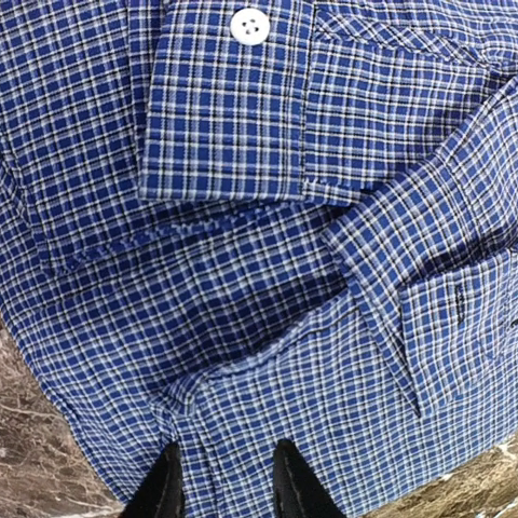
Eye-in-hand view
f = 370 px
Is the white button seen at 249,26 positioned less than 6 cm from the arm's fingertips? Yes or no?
No.
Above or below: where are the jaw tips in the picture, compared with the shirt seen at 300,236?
Below.
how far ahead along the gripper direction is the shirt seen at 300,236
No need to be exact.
Around 6 cm.
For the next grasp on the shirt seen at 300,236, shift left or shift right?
Right.
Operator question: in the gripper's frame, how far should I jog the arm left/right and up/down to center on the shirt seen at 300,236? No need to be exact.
Right: 3 cm and up: 4 cm.
